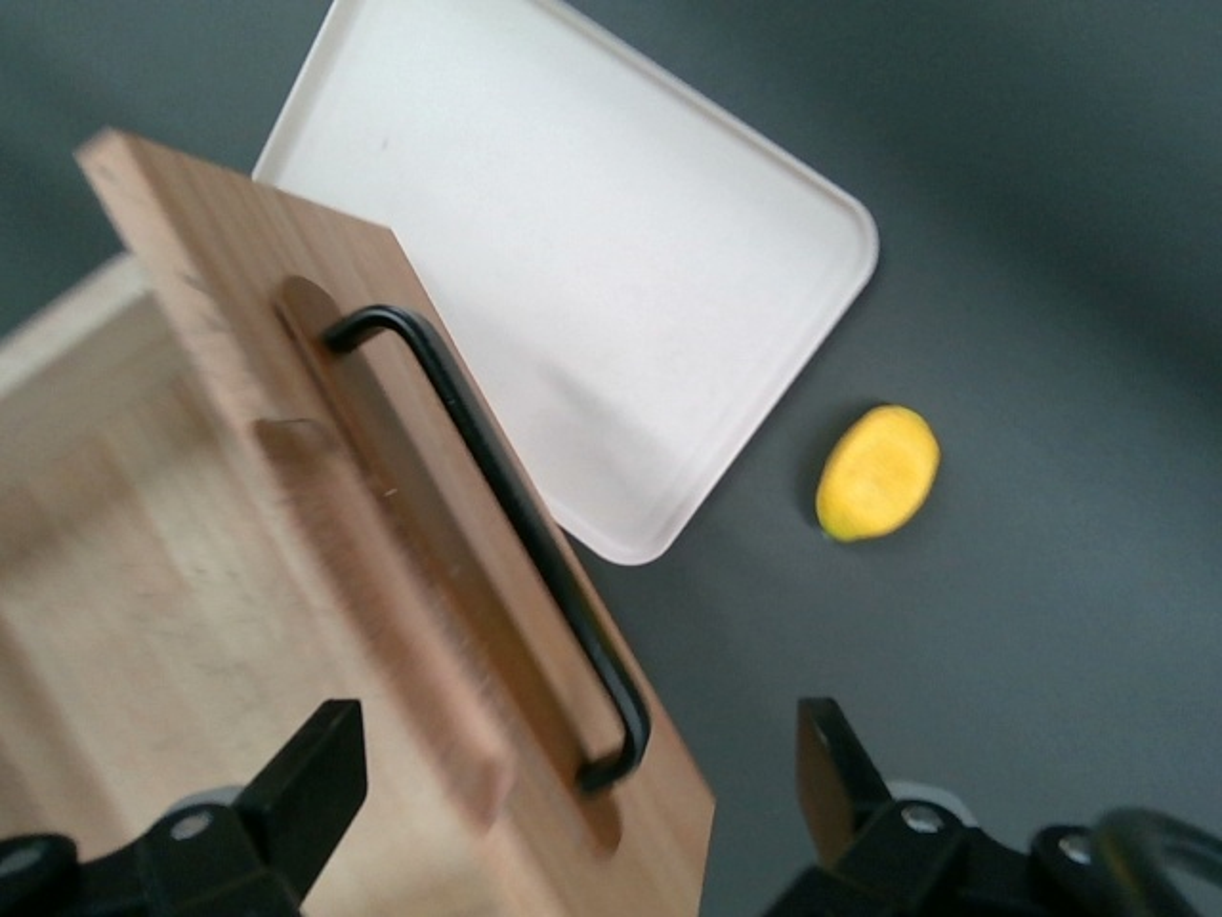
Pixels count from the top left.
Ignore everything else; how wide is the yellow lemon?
5.8 cm.

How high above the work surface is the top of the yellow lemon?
4.0 cm.

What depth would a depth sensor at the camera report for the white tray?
46.7 cm.

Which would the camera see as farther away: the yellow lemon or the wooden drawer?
The yellow lemon.

